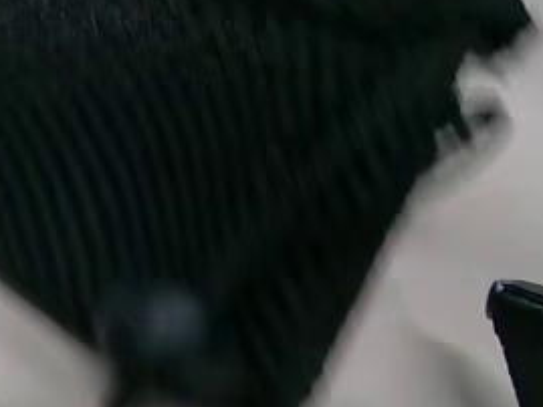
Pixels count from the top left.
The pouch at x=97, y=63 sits 4.5 inches from the camera.
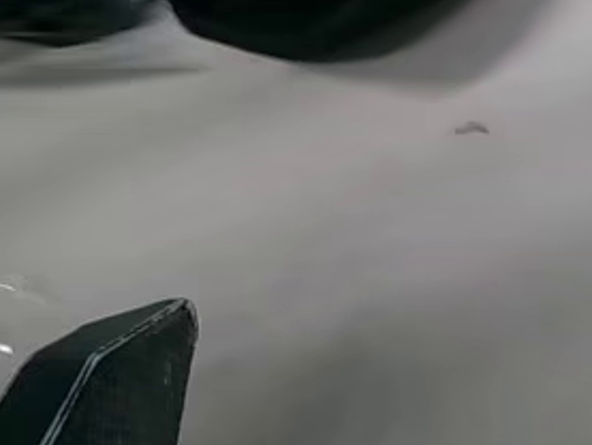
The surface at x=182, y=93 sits 9.3 inches from the camera.
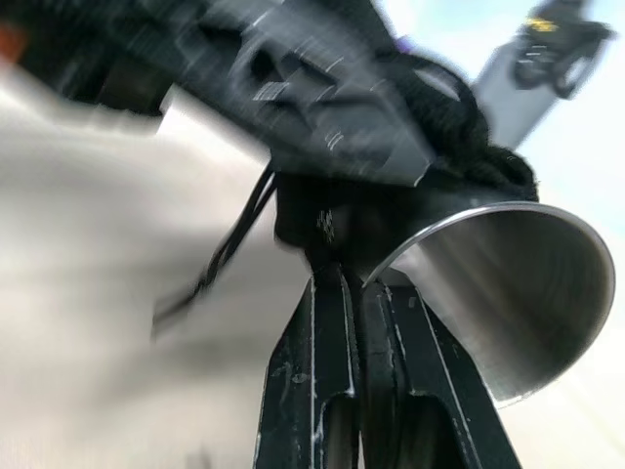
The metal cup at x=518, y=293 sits 4.3 inches from the camera.
